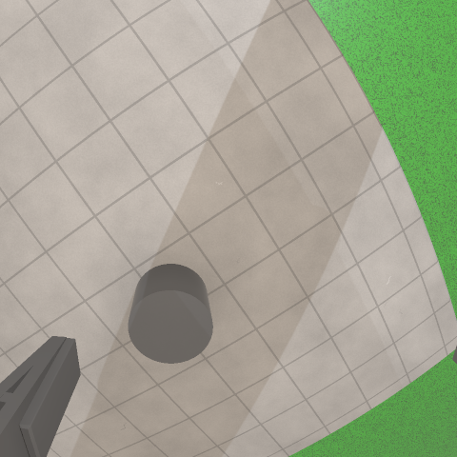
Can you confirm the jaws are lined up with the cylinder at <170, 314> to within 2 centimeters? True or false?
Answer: false
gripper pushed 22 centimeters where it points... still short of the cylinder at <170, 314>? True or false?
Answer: false
